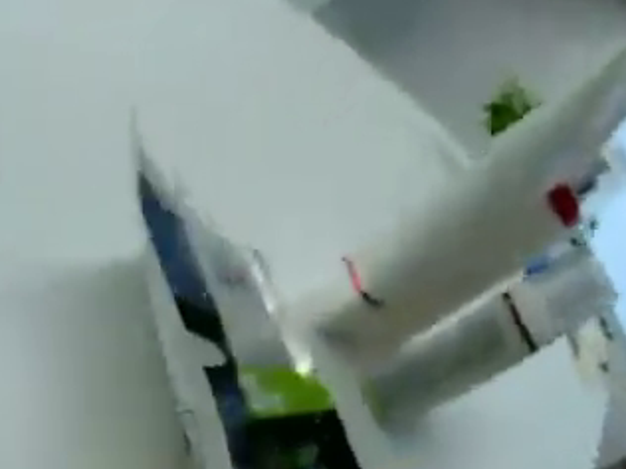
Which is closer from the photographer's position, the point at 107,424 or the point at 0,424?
the point at 0,424

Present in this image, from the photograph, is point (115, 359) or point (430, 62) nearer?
point (115, 359)

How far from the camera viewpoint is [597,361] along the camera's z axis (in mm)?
941

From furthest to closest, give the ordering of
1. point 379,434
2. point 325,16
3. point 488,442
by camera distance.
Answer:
1. point 325,16
2. point 488,442
3. point 379,434

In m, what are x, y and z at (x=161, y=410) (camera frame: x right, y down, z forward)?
(-0.044, 0.052, 0.110)

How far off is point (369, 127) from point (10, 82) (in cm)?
45.5

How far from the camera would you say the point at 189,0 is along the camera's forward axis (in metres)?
0.42

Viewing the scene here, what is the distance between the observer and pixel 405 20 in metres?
2.74

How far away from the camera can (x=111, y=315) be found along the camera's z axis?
0.12 m

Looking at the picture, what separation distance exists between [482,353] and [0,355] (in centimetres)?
16.9

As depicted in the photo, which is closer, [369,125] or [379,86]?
[369,125]

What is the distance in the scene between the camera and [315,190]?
0.962ft

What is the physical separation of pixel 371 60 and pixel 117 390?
3125 millimetres

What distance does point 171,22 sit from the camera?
1.084ft

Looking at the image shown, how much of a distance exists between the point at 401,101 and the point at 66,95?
974 millimetres

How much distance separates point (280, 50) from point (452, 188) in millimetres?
427

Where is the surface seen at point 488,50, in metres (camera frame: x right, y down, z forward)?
(1.143, -1.200, 2.345)

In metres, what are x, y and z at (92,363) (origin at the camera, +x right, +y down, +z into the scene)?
(-0.064, 0.036, 0.105)

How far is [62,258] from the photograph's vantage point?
0.12m

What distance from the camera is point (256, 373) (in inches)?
5.70

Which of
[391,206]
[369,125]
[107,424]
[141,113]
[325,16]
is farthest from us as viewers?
[325,16]

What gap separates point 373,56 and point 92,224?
308.4 cm

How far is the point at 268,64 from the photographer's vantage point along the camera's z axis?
428 mm
